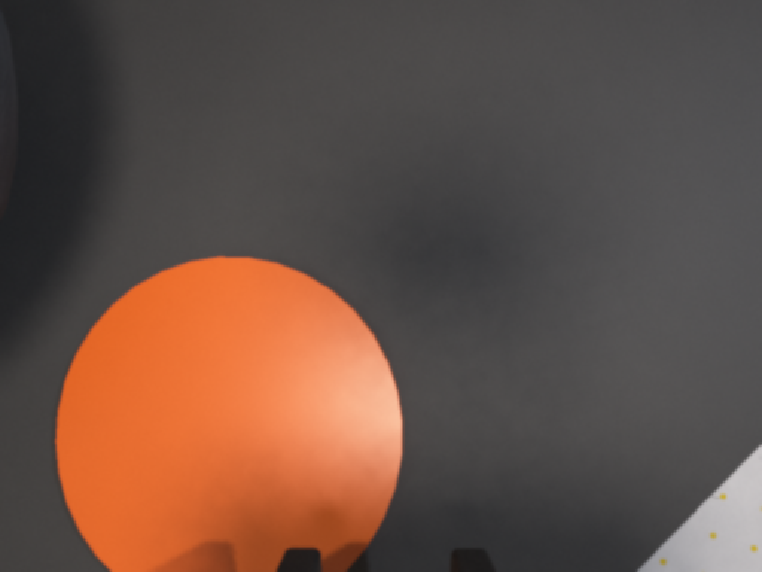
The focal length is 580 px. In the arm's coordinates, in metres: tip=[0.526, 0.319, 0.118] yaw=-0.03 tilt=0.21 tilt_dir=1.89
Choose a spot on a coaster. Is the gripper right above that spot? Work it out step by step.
Coaster: at (228, 423)
Going straight down, the gripper lands at: (395, 520)
Offset right in the image ≈ -0.044 m
Offset up in the image ≈ 0.025 m
Image right, in the arm's axes = (cos(yaw), sin(yaw)) = (cos(-0.03), sin(-0.03)) = (1.000, -0.030)
Image up, in the arm's axes = (-sin(yaw), cos(yaw)) = (0.030, 1.000)
Move = offset right × image right + offset up × image up = -0.044 × (1.000, -0.030) + 0.025 × (0.030, 1.000) = (-0.043, 0.026) m
New position = tip + move = (0.526, 0.319) + (-0.043, 0.026) = (0.483, 0.345) m
Length of the move = √((-0.043)² + 0.026²) = 0.050 m
Lined up (within 0.02 m)? 0.050 ≥ 0.02, so no
